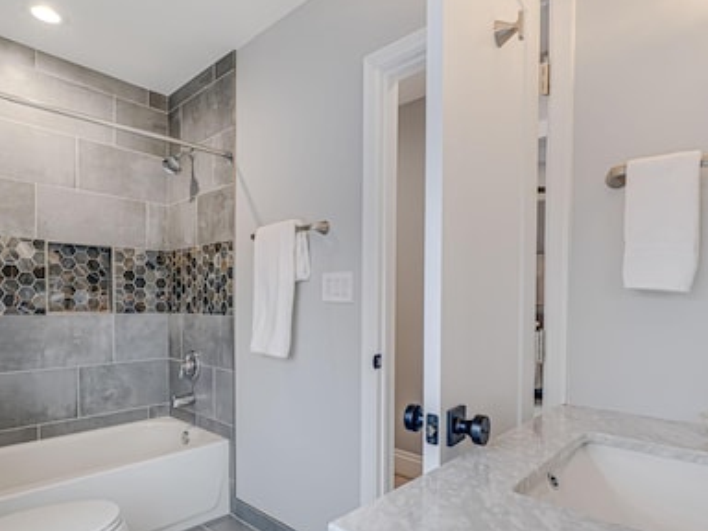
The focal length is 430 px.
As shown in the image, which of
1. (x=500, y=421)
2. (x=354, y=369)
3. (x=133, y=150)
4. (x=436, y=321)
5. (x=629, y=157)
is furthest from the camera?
(x=133, y=150)

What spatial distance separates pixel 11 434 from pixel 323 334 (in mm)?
1748

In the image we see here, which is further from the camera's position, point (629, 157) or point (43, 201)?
point (43, 201)

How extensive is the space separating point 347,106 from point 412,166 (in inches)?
47.8

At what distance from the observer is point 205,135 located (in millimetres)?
2611

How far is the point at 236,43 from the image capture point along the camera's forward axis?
239 cm

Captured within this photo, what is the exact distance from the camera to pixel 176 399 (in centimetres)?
253

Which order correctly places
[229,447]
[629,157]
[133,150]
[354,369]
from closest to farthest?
[629,157], [354,369], [229,447], [133,150]

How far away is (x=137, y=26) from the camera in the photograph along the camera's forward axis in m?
2.22

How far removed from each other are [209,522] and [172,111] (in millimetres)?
2502

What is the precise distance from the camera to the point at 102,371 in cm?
242

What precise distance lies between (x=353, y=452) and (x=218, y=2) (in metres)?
2.09

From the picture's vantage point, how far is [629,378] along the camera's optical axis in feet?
3.88

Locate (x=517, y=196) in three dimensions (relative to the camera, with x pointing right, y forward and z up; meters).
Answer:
(0.43, 1.18, 0.17)

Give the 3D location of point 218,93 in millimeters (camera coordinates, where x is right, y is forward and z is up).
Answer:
(-775, 2526, 953)

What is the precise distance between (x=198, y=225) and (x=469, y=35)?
204cm

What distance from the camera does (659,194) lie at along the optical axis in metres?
1.13

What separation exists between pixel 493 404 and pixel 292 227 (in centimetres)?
125

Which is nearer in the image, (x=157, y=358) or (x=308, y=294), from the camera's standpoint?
(x=308, y=294)

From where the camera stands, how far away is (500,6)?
1.09 meters

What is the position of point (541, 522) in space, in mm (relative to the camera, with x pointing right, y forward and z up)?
(268, 593, -373)

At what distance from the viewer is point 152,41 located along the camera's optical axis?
2.34m
